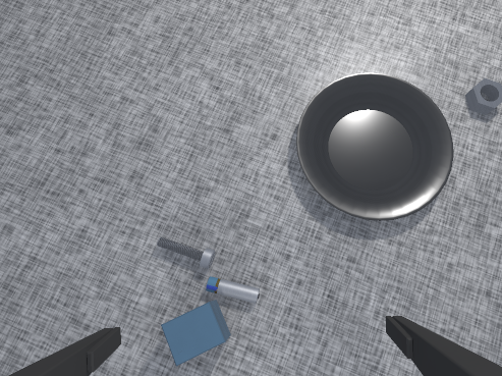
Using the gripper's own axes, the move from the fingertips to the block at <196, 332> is 5.7 cm to the left, 6.8 cm down and 17.4 cm forward.
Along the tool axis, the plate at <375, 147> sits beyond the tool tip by 25.8 cm.
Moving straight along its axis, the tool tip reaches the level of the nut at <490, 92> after 27.1 cm.
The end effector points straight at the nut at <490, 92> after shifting 25.3 cm to the right and 16.3 cm up.
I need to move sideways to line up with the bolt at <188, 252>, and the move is 7.3 cm to the left.
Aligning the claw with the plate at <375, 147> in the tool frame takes 12.0 cm to the right and 9.9 cm up.
